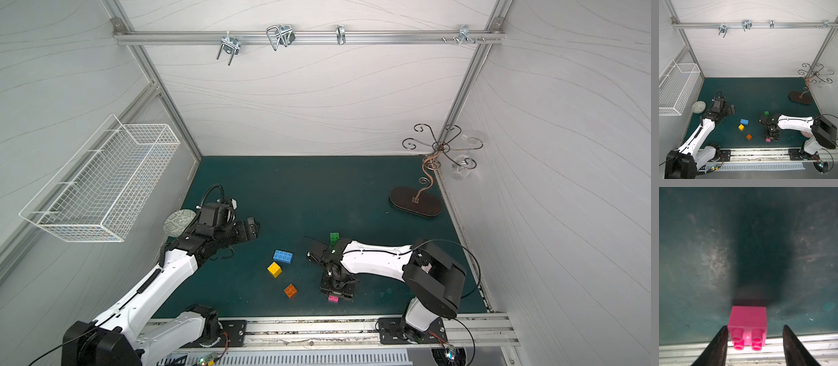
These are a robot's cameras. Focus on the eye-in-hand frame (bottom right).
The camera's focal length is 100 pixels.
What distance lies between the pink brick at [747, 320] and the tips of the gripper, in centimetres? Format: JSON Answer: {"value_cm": 2.0}
